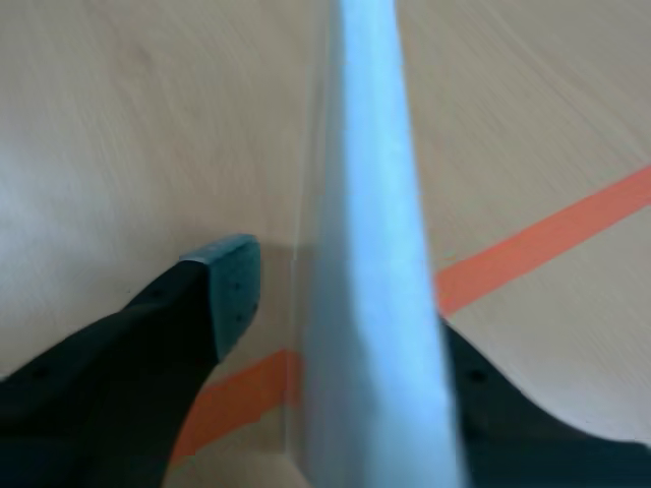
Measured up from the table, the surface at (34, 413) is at 11.8 centimeters.
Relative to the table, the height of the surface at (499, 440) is 12.5 centimeters.
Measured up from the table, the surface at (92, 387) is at 11.0 centimeters.
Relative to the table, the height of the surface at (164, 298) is 9.4 centimeters.
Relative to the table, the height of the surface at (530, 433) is 12.4 centimeters.
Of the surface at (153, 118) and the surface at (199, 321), the surface at (199, 321) is higher.
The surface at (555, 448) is 12.7 centimeters above the table.
